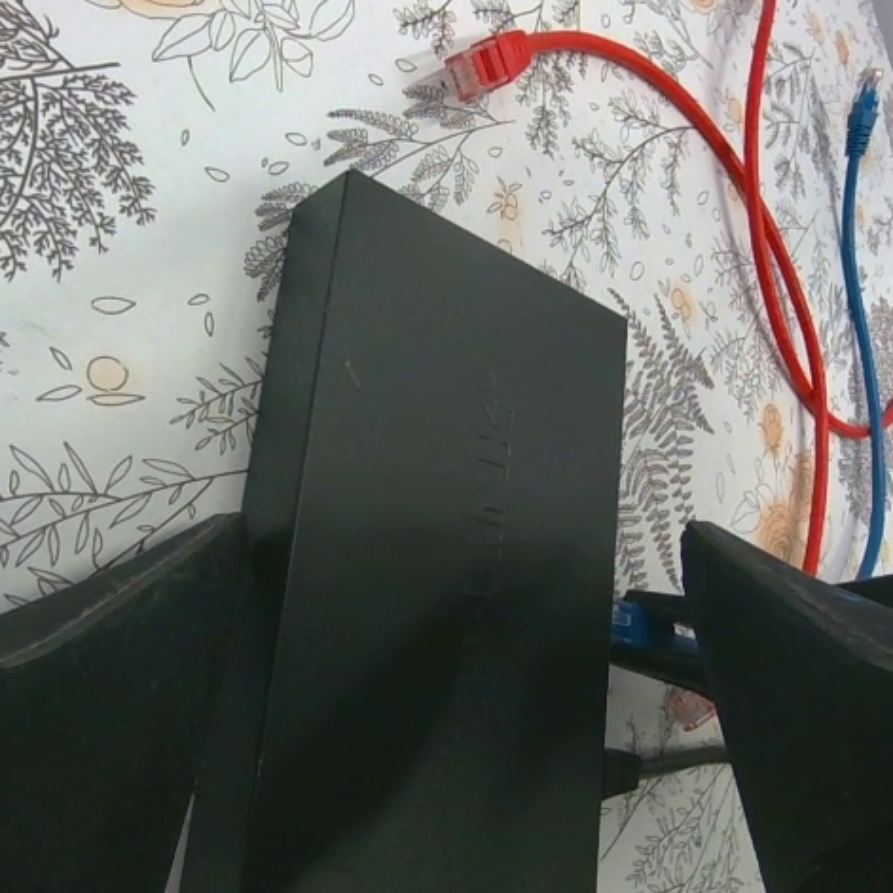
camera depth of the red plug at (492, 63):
20 cm
